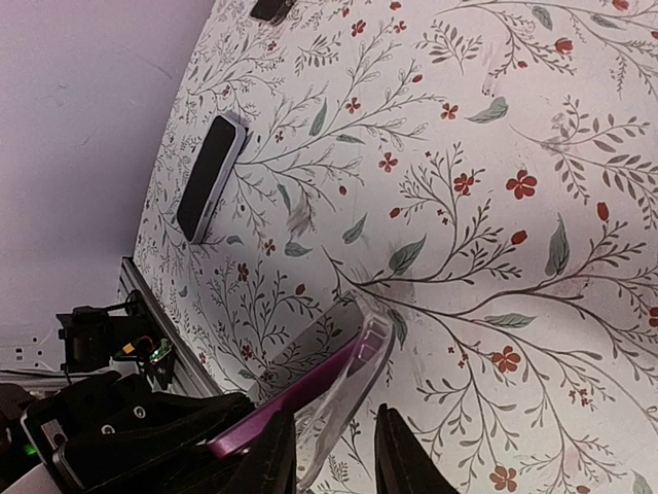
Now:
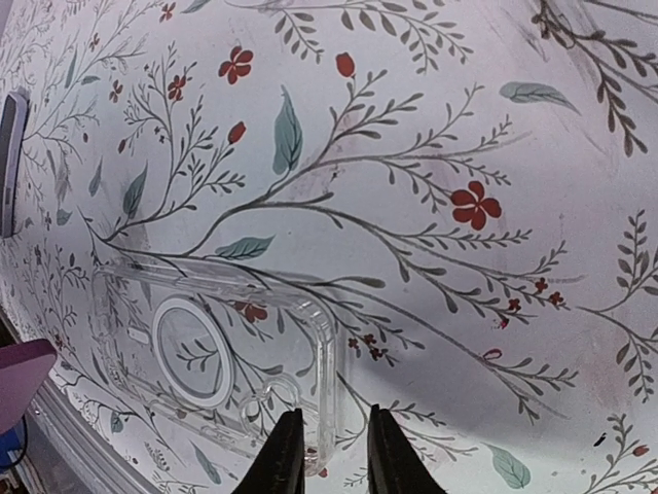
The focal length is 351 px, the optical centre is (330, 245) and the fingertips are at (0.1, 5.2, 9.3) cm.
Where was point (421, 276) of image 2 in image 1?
[624, 356]
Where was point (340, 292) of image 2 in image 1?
[573, 360]
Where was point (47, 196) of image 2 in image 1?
[273, 225]
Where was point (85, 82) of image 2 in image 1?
[343, 140]
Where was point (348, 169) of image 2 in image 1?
[595, 282]
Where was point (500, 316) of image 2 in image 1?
out of view
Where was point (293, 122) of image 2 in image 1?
[564, 242]
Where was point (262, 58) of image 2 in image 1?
[544, 187]
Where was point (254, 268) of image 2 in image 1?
[515, 335]
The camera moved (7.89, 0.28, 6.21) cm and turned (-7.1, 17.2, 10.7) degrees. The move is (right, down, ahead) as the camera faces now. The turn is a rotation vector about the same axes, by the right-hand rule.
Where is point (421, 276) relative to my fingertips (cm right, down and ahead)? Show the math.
Match in image 1: (624, 356)
Lens distortion: too large to triangulate
Depth by eye ≈ 10.5 cm
Right of the camera = (x - centre x) * depth / focal length = (421 - 330) * 10.5 / 351 = 2.7 cm
Down from the camera = (y - centre y) * depth / focal length = (276 - 245) * 10.5 / 351 = 0.9 cm
From the fingertips = (right, down, depth) - fingertips = (2.7, 0.9, 10.5) - (0.1, 5.2, 9.3) = (2.6, -4.3, 1.2) cm
Between the fingers? no
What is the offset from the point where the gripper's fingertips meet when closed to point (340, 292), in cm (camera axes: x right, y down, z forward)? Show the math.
Match in image 1: (573, 360)
Lens distortion: too large to triangulate
Depth by eye ≈ 11.7 cm
Right of the camera = (x - centre x) * depth / focal length = (340 - 330) * 11.7 / 351 = 0.3 cm
Down from the camera = (y - centre y) * depth / focal length = (292 - 245) * 11.7 / 351 = 1.6 cm
From the fingertips = (right, down, depth) - fingertips = (0.3, 1.6, 11.7) - (0.1, 5.2, 9.3) = (0.2, -3.6, 2.4) cm
Between the fingers? no
